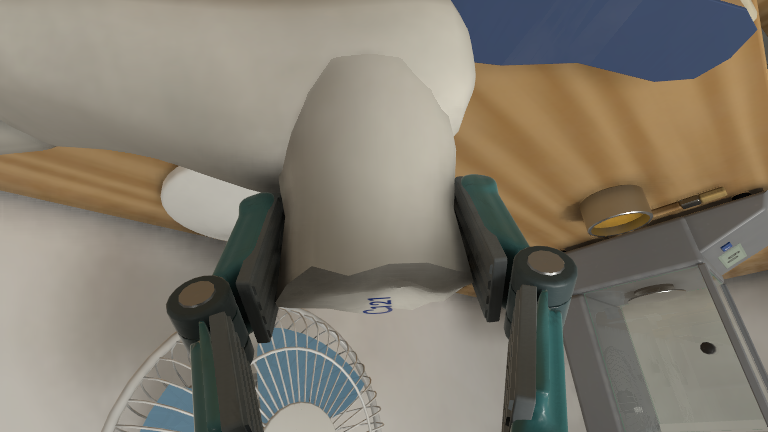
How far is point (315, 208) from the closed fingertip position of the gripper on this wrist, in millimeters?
27

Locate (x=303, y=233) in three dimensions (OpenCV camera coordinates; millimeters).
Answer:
(-22, 5, 114)

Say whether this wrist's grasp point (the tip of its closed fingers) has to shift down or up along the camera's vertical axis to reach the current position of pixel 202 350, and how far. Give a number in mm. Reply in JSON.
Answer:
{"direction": "down", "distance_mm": 23}

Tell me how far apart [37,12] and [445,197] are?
0.481 ft

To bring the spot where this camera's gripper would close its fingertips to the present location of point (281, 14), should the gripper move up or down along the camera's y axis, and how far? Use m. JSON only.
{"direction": "up", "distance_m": 0.073}

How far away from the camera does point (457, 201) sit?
0.458ft

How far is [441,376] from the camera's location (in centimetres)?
82.5

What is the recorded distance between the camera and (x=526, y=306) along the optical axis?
90mm

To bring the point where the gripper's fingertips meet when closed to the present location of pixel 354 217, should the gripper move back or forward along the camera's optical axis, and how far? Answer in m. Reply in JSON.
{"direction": "back", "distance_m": 0.027}

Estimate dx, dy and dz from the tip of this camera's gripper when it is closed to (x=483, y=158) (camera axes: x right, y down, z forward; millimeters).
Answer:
(112, -68, 310)

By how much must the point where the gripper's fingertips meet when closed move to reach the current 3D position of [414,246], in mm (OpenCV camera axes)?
(12, 2, -30)

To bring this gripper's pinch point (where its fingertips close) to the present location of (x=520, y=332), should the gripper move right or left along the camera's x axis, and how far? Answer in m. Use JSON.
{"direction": "right", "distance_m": 0.032}

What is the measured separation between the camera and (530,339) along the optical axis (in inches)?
3.27

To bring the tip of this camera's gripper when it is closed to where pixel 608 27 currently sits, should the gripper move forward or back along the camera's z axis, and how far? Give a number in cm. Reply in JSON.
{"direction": "forward", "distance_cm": 11.1}

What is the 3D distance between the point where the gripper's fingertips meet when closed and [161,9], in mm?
102

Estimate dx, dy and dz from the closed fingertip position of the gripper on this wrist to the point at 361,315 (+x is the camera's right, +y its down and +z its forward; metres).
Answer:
(-0.036, 0.171, 0.592)

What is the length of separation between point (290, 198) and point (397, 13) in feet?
0.239

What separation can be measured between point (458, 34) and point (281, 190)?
0.083 metres

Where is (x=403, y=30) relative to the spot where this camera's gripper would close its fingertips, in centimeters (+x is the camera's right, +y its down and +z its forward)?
(1.1, -6.8, 0.1)

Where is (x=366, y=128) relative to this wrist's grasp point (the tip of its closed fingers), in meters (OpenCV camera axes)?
(-0.001, -0.031, -0.017)
